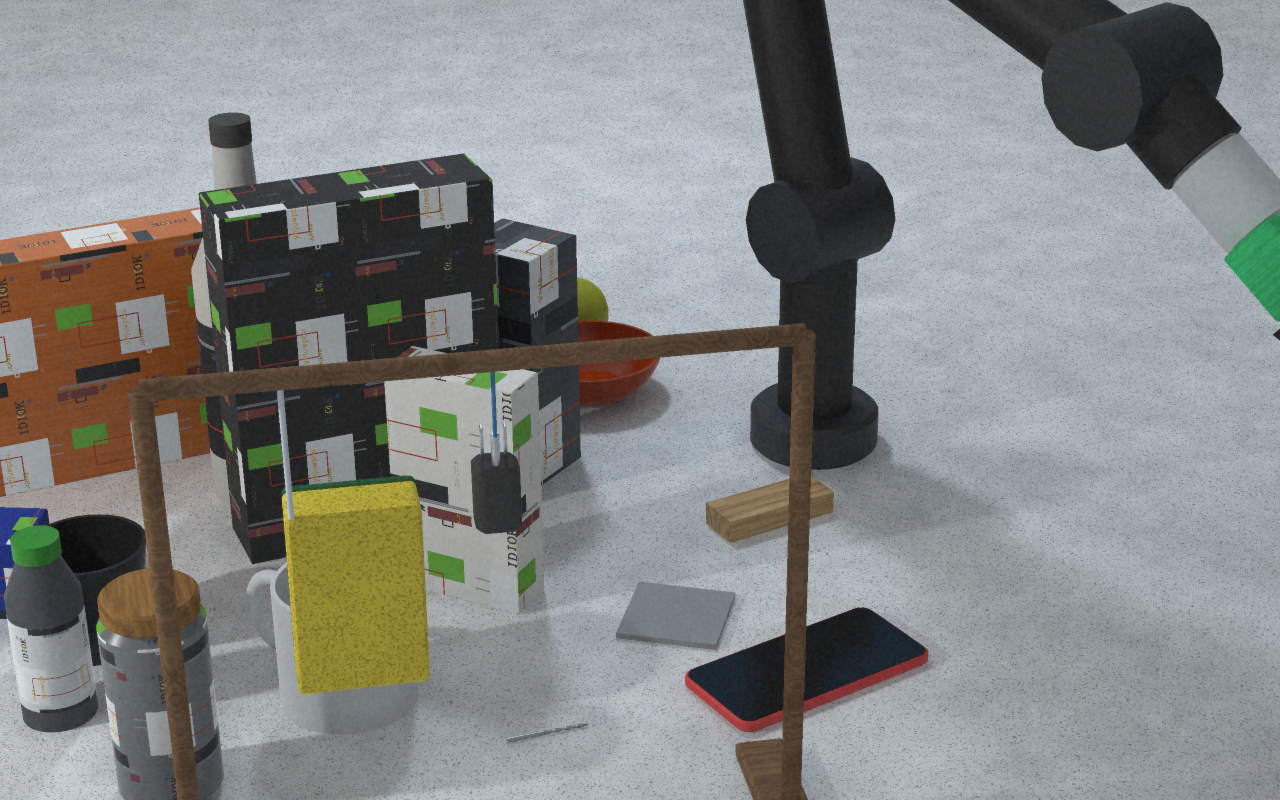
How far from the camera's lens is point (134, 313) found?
1673 mm

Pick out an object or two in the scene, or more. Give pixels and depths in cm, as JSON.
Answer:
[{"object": "tile", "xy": [676, 615], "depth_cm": 151.5}]

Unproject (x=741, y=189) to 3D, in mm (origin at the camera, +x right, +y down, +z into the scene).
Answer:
(107, -222, 2284)

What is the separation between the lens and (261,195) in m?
1.513

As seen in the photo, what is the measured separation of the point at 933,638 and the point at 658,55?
1.367m

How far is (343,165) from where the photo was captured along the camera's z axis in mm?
2358

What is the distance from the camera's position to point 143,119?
8.208 ft

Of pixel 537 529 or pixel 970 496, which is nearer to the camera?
pixel 537 529

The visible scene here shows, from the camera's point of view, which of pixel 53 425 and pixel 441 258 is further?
pixel 53 425

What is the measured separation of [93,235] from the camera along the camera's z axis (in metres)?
1.665

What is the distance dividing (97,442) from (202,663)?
0.459 meters

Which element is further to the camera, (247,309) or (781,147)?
(781,147)

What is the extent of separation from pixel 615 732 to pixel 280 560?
333 mm

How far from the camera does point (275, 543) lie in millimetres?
1590

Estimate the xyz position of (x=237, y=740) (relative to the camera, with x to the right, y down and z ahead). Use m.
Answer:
(-0.258, 0.218, 1.391)

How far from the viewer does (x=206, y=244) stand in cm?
152.8

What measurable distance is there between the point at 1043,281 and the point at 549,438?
1.969 ft

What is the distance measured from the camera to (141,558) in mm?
1457
